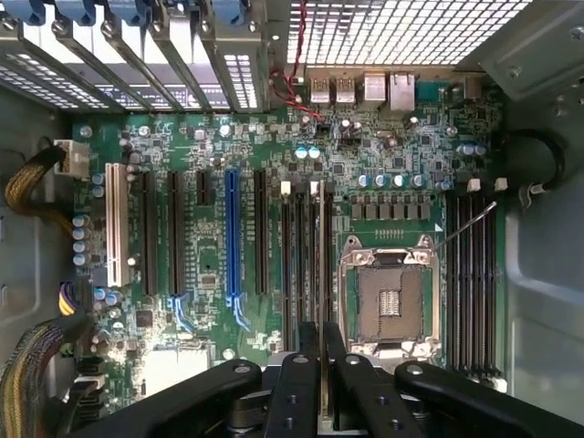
<question>Which one is more distant from the lens: the processor socket at x=389, y=297 or pixel x=550, y=151? Format: JSON</question>
<answer>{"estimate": "processor socket at x=389, y=297"}</answer>
<question>distance from camera to the ram at x=321, y=265, in centimetres? Format: JSON</question>
<answer>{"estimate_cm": 26.7}</answer>
<question>Compute the norm of the vector from the processor socket at x=389, y=297 to the ram at x=321, y=265. Report lengths in centimetres. Format: JSON</question>
<answer>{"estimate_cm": 5.7}</answer>
<question>Compute the depth of pixel x=151, y=14 in camera coordinates. Report lengths in centimetres. Format: JSON</question>
<answer>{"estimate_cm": 15.1}</answer>
<question>how far away is pixel x=48, y=191 from the camera in this shot
Report lengths in centimetres. Format: JSON</question>
<answer>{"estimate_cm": 24.4}</answer>
<question>I want to know how far pixel x=427, y=88 is from the camera. Report lengths in centimetres. Format: JSON</question>
<answer>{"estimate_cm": 26.1}</answer>
